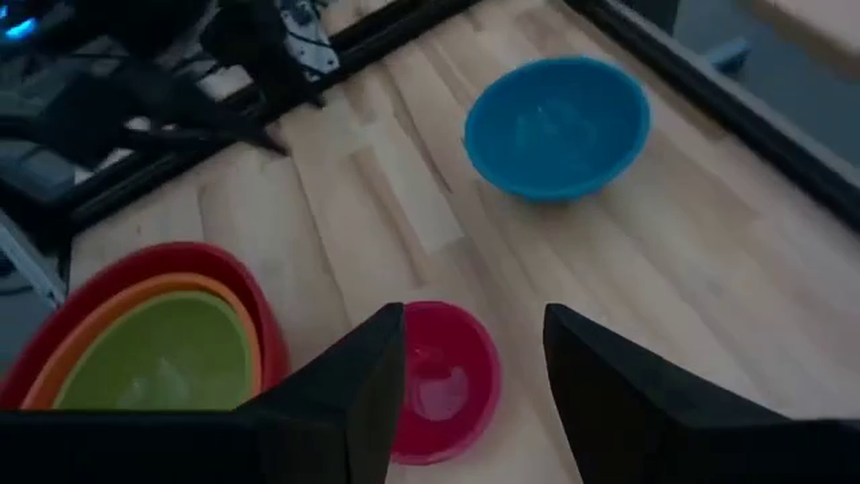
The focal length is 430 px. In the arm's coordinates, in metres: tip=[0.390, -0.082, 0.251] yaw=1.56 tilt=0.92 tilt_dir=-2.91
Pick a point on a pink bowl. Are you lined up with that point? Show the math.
Pink bowl: pixel (437, 377)
Spot straight below the gripper: (549, 434)
Gap right in the image ≈ -0.085 m
Gap up in the image ≈ 0.046 m
Image right, in the arm's axes = (cos(yaw), sin(yaw)) = (cos(1.56), sin(1.56)) = (0.011, 1.000)
Image up, in the arm's axes = (-sin(yaw), cos(yaw)) = (-1.000, 0.011)
Move = gap right × image right + gap up × image up = -0.085 × (0.011, 1.000) + 0.046 × (-1.000, 0.011) = (-0.047, -0.084) m
New position = tip + move = (0.390, -0.082) + (-0.047, -0.084) = (0.343, -0.166) m
Distance to move = √((-0.047)² + (-0.084)²) = 0.096 m
Lined up (within 0.02 m)? 0.096 ≥ 0.02, so no
